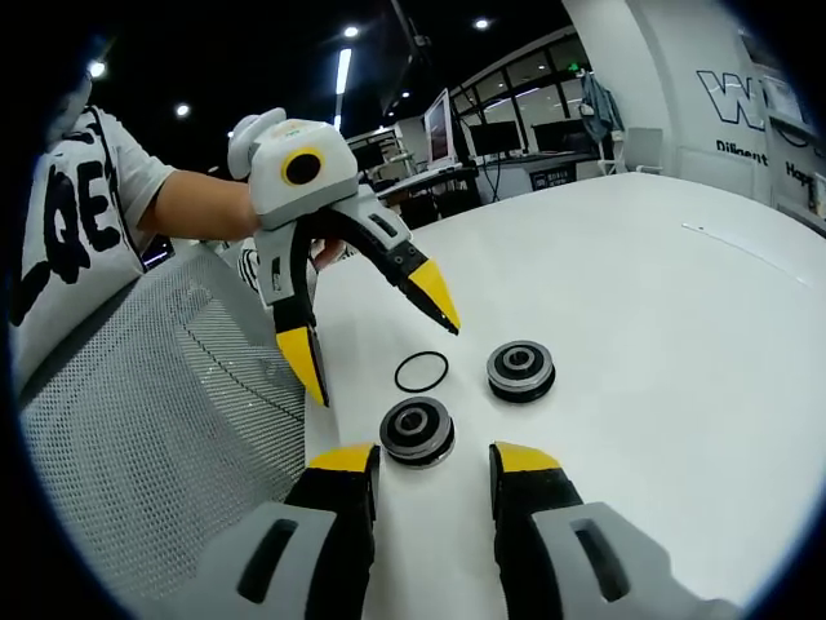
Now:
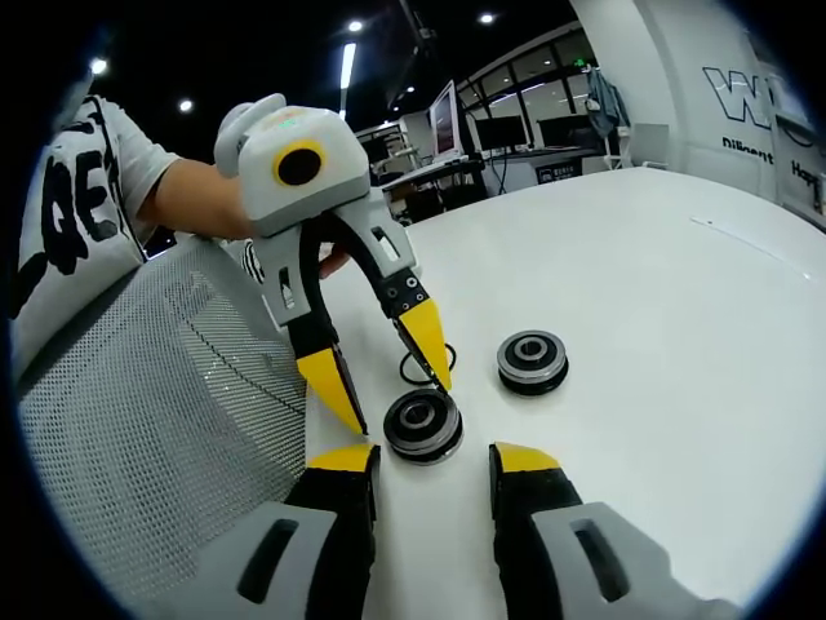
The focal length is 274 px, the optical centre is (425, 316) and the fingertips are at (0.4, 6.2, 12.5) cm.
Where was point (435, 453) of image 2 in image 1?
[428, 457]
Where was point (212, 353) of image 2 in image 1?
[213, 361]
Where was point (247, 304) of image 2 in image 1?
[243, 311]
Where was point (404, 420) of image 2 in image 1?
[399, 426]
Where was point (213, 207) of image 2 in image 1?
[214, 213]
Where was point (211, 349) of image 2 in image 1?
[211, 358]
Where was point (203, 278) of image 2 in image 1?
[199, 286]
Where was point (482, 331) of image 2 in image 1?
[474, 338]
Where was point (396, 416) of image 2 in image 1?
[392, 422]
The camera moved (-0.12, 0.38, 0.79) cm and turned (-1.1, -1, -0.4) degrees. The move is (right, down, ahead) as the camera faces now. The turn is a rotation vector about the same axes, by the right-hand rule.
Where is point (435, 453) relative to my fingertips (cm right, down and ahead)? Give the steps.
Match in image 1: (428, 457)
Lens distortion: small
Corrected for the turn = (428, 457) rotated by (1.1, 1, 0.4) degrees = (432, 450)
Disparity in x = 432 - 435 = -3 px, too small to triangulate
Depth by eye ≈ 12.5 cm
Right of the camera ≈ 0.5 cm
Down from the camera ≈ 6.8 cm
From the fingertips = (right, down, depth) - fingertips = (0.5, 6.8, 12.5) - (0.4, 6.2, 12.5) = (0.1, 0.6, 0.0) cm
If I closed now, would that point be between the fingertips? yes
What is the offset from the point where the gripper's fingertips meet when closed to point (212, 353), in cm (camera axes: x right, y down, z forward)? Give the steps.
Match in image 1: (213, 361)
Lens distortion: too large to triangulate
Depth by eye ≈ 17.1 cm
Right of the camera ≈ -17.3 cm
Down from the camera ≈ 3.0 cm
From the fingertips = (right, down, depth) - fingertips = (-17.3, 3.0, 17.1) - (0.4, 6.2, 12.5) = (-17.7, -3.2, 4.6) cm
If I closed now, would that point be between the fingertips? no
